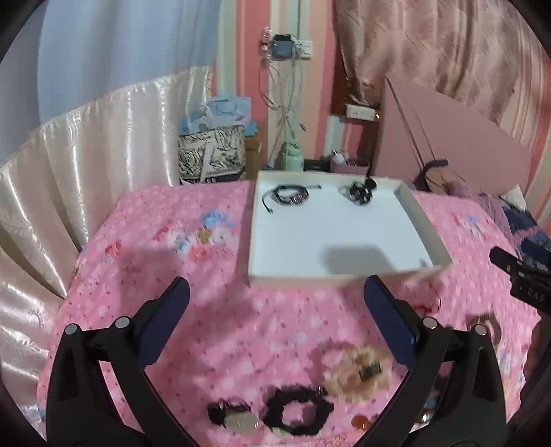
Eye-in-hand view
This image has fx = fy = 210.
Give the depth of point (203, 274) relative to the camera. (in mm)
about 272 millimetres
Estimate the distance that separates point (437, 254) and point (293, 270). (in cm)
about 26.2 centimetres
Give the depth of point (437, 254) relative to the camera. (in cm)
about 29.4 centimetres
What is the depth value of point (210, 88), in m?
about 0.827 metres
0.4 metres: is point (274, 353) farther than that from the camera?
no
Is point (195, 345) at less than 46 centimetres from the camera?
yes
